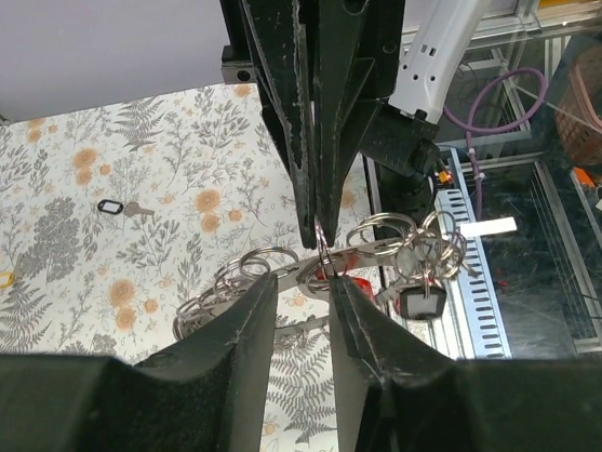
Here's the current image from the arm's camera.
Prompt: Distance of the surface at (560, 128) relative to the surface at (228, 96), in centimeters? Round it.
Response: 53 centimeters

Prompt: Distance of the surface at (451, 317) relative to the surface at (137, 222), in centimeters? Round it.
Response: 48 centimeters

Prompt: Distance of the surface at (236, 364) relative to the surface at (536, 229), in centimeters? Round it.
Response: 55 centimeters

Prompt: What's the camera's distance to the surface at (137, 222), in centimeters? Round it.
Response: 66 centimeters

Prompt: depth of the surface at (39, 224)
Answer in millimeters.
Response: 693 millimeters

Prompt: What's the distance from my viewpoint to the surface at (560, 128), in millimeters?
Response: 590 millimeters

